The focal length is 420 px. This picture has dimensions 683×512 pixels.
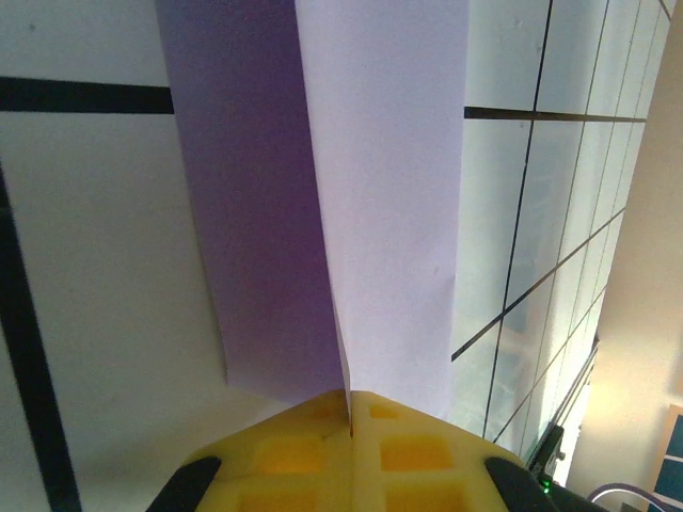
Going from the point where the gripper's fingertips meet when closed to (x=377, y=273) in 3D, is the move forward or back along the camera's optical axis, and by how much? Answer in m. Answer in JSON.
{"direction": "forward", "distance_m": 0.027}

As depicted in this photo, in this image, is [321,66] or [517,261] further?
[517,261]

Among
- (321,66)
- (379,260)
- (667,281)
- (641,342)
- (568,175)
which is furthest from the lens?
(641,342)

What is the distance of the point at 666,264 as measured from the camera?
0.551m

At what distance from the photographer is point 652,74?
433mm

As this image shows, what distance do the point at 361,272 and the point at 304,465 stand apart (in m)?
0.054

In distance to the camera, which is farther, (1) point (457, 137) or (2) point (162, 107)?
(1) point (457, 137)

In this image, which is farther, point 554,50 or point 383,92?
point 554,50

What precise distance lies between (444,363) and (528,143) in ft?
0.355

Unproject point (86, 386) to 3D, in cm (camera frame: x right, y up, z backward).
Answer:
(-4.0, -2.0, -6.6)

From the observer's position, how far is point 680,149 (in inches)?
20.22

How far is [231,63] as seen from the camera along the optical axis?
2.72 inches

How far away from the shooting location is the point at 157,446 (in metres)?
0.079

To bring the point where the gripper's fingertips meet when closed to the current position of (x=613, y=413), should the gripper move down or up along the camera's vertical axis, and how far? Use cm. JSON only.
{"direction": "down", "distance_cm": 20.3}

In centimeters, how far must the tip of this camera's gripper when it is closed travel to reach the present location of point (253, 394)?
2.1

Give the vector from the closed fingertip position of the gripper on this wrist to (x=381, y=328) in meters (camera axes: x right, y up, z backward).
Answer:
(0.011, 0.013, -0.034)

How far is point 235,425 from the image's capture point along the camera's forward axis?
93mm

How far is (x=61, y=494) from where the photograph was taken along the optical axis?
0.221ft

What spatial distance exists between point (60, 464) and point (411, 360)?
10.8cm

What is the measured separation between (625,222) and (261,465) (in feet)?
2.113

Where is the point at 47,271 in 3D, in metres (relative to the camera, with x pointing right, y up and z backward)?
(-0.041, -0.002, -0.059)

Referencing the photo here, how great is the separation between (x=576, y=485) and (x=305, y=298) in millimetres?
834

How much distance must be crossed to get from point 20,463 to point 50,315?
2.3 cm

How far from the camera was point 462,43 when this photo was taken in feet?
0.419

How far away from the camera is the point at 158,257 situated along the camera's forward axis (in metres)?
0.071

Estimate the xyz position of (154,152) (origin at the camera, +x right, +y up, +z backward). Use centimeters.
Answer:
(-2.9, 1.7, -6.6)

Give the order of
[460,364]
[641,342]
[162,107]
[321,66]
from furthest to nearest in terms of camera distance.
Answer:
[641,342] → [460,364] → [321,66] → [162,107]
